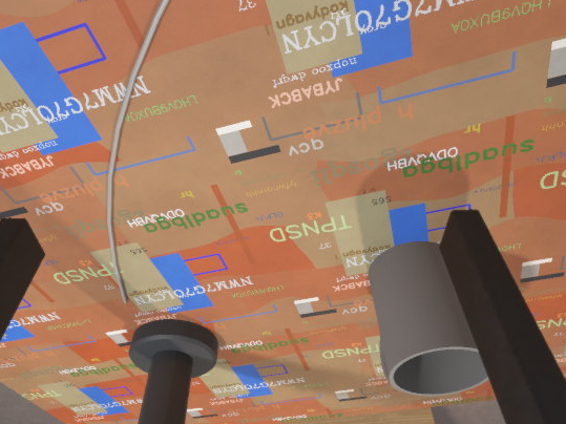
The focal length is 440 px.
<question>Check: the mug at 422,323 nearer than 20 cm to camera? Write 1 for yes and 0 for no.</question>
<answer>0</answer>
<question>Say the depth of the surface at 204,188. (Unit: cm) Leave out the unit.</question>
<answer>31.7</answer>
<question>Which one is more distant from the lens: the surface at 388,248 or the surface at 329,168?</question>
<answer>surface at 388,248</answer>
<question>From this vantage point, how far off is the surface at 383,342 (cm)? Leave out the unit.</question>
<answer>33.7</answer>
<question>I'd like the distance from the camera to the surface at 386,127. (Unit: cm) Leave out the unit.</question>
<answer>28.4</answer>
